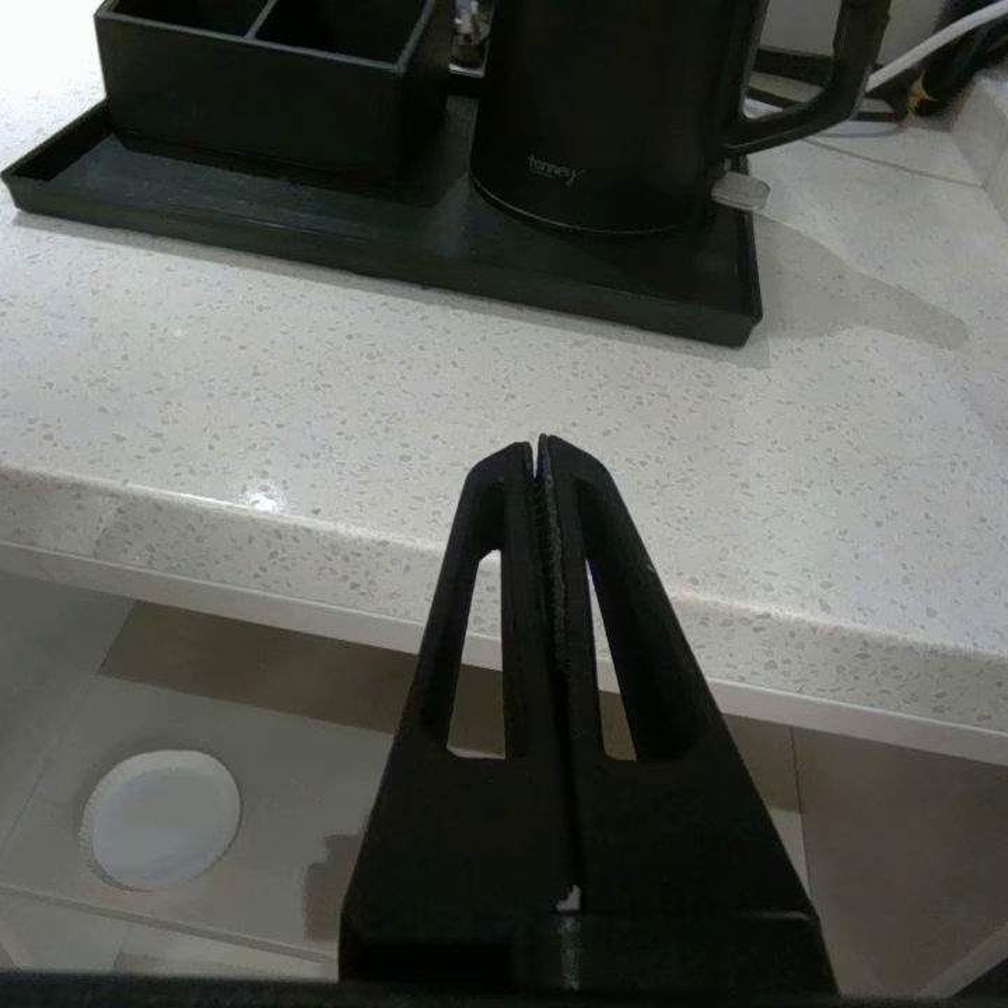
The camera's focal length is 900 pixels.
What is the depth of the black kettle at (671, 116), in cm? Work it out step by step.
True span ≈ 17.9 cm
Opposite edges: (478, 116), (847, 116)
Apparent span = 847 − 478 = 369 px
Distance = focal length × true span ÷ apparent span = 900 × 17.9 ÷ 369 = 43.7 cm
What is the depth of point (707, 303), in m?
0.42
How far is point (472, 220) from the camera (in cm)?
45.4
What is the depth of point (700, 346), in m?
0.40
